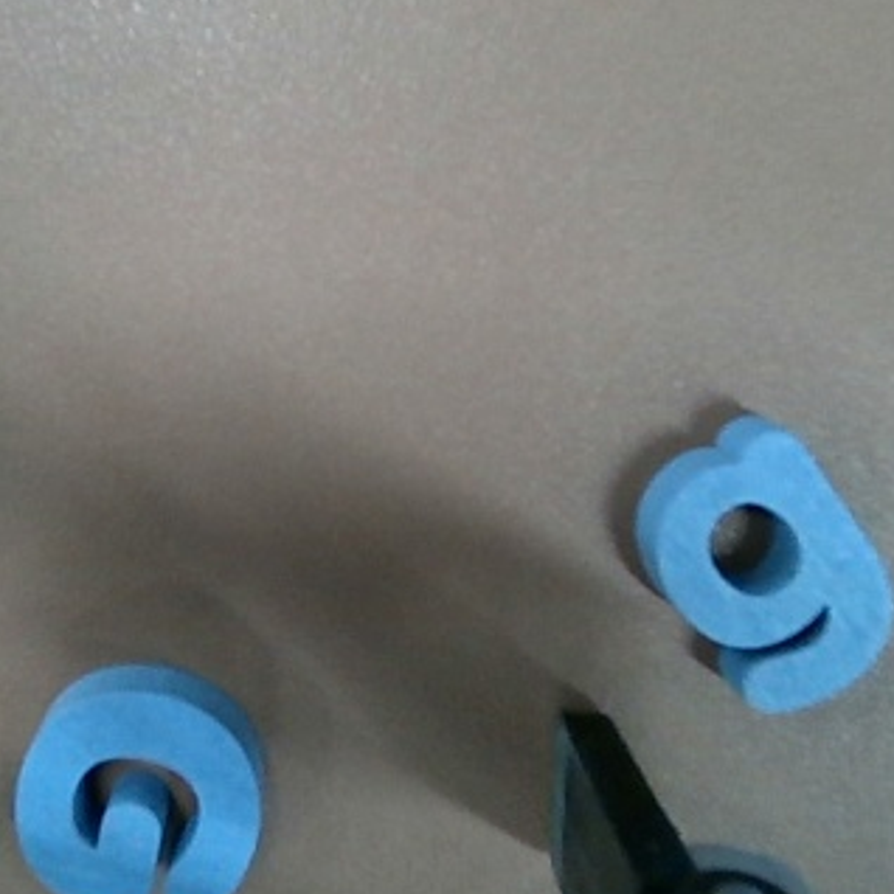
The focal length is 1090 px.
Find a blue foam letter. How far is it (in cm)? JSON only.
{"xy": [96, 856], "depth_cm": 13.9}
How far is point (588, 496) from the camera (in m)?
0.140
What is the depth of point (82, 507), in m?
0.141
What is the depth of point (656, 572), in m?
0.135
